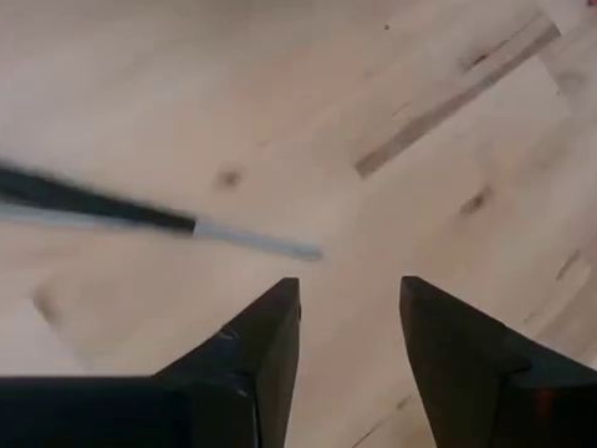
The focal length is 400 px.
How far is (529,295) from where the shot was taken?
0.757ft

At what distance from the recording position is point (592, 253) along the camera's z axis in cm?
24.9

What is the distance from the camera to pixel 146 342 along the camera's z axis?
0.573 ft

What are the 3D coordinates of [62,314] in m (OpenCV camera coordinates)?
(-0.097, 0.037, 0.168)

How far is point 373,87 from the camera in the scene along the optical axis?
8.86 inches

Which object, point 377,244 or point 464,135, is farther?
point 464,135

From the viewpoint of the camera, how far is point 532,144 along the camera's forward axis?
0.250 m

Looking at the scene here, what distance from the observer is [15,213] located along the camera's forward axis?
17.0 centimetres

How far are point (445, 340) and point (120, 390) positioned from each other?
0.199 ft

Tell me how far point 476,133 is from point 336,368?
160mm

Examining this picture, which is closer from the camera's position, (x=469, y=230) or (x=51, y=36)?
(x=51, y=36)

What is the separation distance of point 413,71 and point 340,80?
0.048 meters

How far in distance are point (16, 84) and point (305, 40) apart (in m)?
0.137

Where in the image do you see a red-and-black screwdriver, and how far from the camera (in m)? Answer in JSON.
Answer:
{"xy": [51, 191], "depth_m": 0.174}

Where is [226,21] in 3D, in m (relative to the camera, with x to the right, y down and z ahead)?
(-0.036, -0.103, 0.208)

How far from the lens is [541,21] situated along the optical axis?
0.270m

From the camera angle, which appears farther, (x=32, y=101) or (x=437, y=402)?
(x=32, y=101)

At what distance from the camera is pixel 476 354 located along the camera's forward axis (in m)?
0.065
